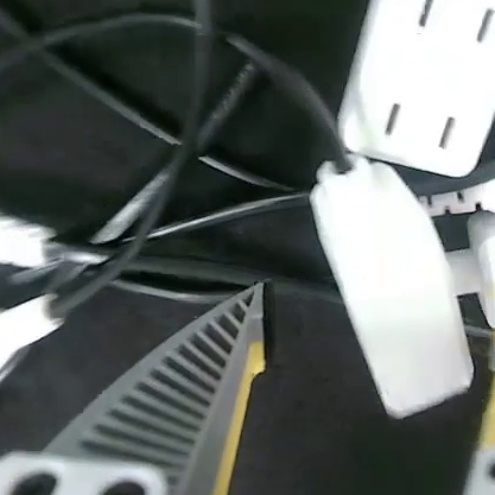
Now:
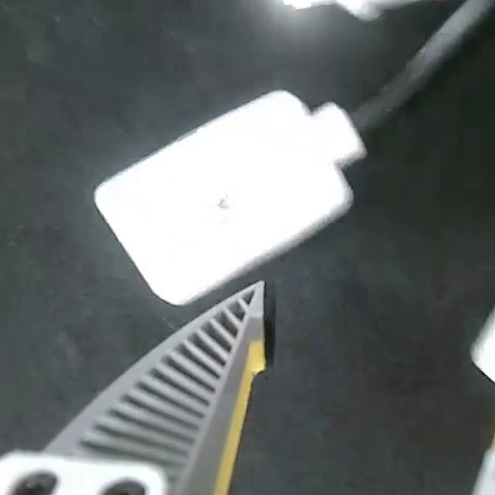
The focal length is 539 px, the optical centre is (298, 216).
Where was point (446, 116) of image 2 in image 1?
[52, 377]
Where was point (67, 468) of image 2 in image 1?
on the gripper
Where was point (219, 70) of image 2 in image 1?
out of view
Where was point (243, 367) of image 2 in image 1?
on the gripper
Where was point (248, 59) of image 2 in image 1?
out of view
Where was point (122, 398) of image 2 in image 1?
on the gripper
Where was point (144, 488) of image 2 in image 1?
on the gripper
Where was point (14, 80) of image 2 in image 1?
out of view
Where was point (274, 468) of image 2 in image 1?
out of view
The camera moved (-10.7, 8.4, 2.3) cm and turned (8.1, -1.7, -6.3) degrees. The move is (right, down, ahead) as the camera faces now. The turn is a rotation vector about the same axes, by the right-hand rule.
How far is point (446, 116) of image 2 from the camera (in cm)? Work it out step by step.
Same point in image 1: (52, 377)
Lens distortion: small
Without the rotation = (52, 377) rotated by (-8.1, 1.7, 6.3) degrees = (38, 432)
Disparity in x = 38 - 446 = -408 px
Pixels from centre = 38 - 298 = -260 px
Depth = (focal length * move right - pixels from centre * move ahead) / disparity = (539 * (-10.7) - (-260) * 2.3) / (-408) = (-5767.3 - (-598)) / (-408) = -5169.3 / (-408) = 12.7 cm
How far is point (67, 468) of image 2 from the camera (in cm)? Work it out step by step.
Same point in image 1: it moves with the camera, so can't triangulate
Depth ~ 7.2 cm
